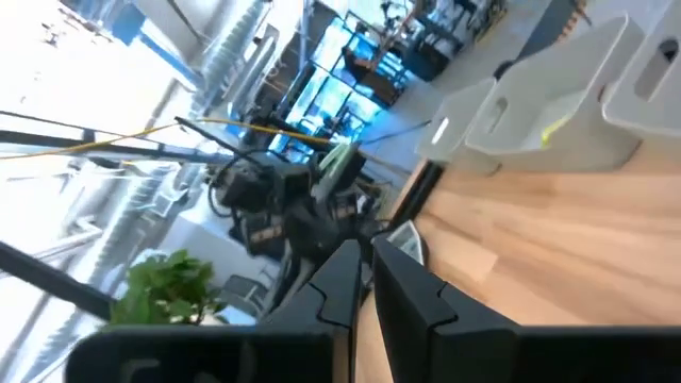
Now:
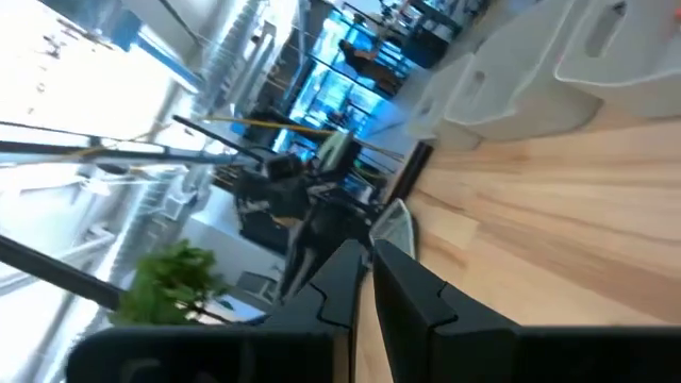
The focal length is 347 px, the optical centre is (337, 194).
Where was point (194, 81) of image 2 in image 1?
[193, 79]
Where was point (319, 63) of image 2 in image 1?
[319, 68]
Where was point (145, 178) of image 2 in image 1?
[136, 173]
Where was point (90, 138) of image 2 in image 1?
[84, 131]
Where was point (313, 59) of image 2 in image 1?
[313, 64]
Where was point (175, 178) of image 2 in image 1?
[167, 174]
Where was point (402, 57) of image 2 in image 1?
[402, 69]
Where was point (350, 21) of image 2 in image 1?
[352, 30]
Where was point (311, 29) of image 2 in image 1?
[313, 34]
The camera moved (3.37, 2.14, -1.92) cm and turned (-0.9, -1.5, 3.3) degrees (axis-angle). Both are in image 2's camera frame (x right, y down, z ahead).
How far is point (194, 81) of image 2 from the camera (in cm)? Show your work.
In image 1: (193, 79)
Lens distortion: small
Without the rotation = (193, 79) rotated by (0.9, 1.5, -3.3) degrees = (196, 82)
Disparity in x = 196 - 194 = 2 px, too small to triangulate
Estimated depth ≈ 393.4 cm
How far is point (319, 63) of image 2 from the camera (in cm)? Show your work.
In image 1: (319, 68)
Lens distortion: small
Without the rotation = (319, 68) rotated by (0.9, 1.5, -3.3) degrees = (321, 63)
Disparity in x = 321 - 319 = 2 px, too small to triangulate
Estimated depth ≈ 491.1 cm
